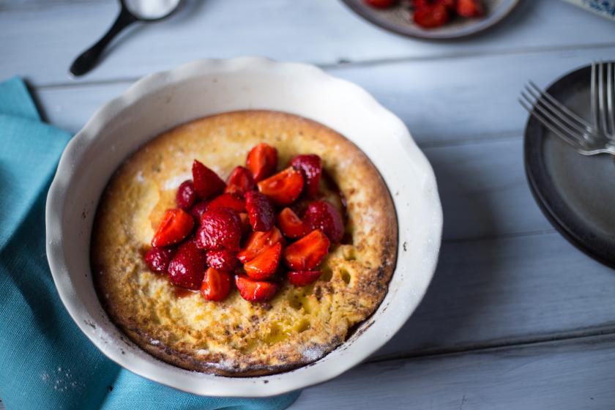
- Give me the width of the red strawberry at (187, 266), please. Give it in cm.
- 3.1 centimeters
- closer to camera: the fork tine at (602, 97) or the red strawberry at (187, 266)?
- the red strawberry
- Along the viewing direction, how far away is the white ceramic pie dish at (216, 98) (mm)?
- 662 millimeters
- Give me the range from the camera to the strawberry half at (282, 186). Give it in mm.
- 617 millimeters
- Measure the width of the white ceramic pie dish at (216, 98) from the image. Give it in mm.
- 272 millimeters
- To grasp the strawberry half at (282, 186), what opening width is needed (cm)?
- 2.3 centimeters
